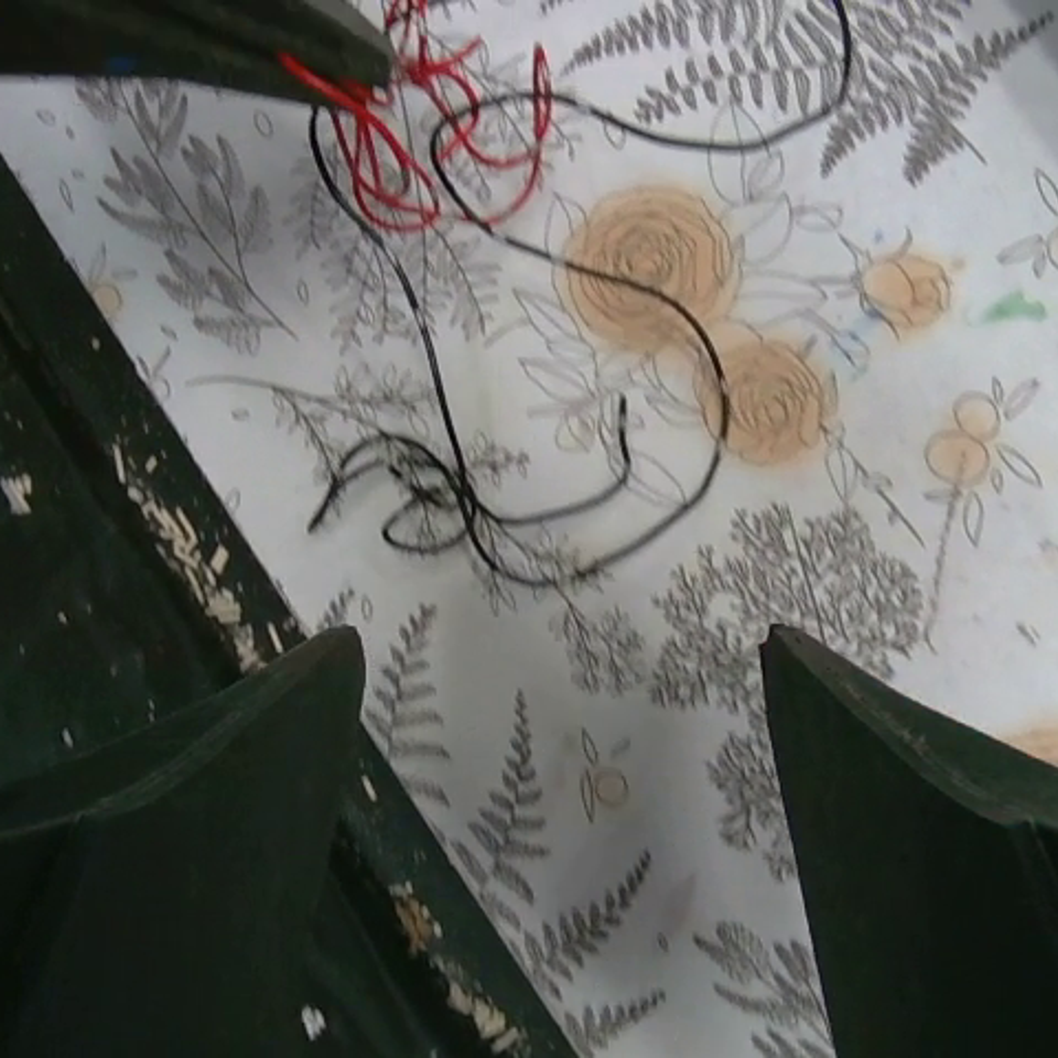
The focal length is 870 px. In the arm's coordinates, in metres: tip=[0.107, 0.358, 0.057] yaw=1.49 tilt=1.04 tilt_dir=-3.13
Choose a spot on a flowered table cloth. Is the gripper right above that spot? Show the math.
Flowered table cloth: pixel (981, 296)
Spot straight below the gripper: (594, 656)
Gap right in the image ≈ 0.086 m
Gap up in the image ≈ 0.076 m
Image right, in the arm's axes = (cos(yaw), sin(yaw)) = (cos(1.49), sin(1.49)) = (0.081, 0.997)
Image up, in the arm's axes = (-sin(yaw), cos(yaw)) = (-0.997, 0.081)
Move = gap right × image right + gap up × image up = 0.086 × (0.081, 0.997) + 0.076 × (-0.997, 0.081) = (-0.069, 0.092) m
Goal = tip + move = (0.107, 0.358) + (-0.069, 0.092) = (0.038, 0.450) m
Length of the move = √((-0.069)² + 0.092²) = 0.115 m
Lined up (within 0.02 m)? 0.115 ≥ 0.02, so no
